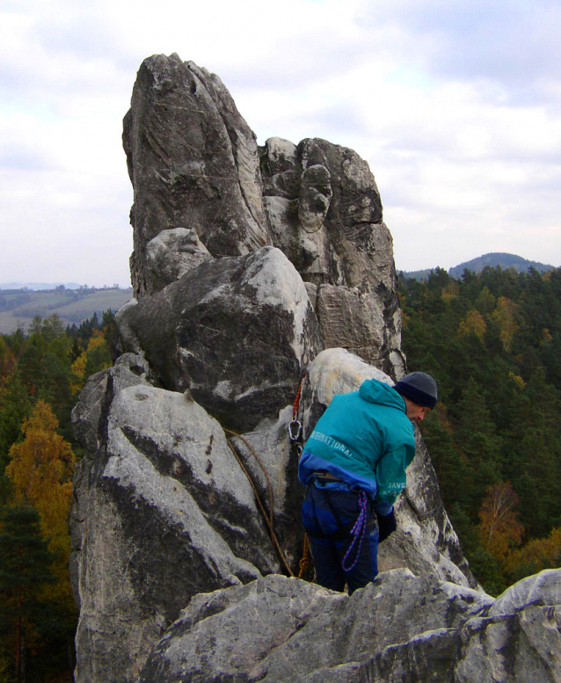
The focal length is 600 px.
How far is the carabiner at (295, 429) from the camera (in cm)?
715.6
